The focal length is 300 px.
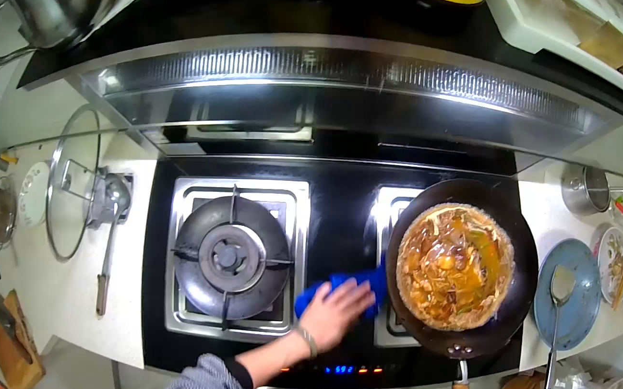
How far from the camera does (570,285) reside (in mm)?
518

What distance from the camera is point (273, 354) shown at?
0.43 metres

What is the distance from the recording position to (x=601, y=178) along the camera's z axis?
1.704 ft

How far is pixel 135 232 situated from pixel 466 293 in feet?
2.37

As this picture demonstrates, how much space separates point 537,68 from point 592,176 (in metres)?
0.60

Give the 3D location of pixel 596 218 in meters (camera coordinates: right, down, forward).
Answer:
(0.861, 0.054, 0.581)

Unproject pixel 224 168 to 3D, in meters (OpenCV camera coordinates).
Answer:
(-0.210, -0.064, 0.691)

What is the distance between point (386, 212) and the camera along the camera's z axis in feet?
1.98

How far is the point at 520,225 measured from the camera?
0.48m

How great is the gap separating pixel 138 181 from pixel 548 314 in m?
1.06

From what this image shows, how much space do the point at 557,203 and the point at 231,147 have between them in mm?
868

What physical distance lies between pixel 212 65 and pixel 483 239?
22.42 inches

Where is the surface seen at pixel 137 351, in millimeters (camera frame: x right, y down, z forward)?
(-416, 345, 523)

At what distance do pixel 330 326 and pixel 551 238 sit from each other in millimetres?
610

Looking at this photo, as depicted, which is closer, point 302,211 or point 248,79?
point 248,79

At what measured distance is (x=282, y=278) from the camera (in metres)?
0.55

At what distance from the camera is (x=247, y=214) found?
0.59 metres

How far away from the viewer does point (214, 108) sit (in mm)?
675

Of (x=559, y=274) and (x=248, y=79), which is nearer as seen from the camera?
(x=248, y=79)

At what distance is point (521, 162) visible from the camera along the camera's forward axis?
2.064ft

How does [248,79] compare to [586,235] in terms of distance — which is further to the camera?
[586,235]
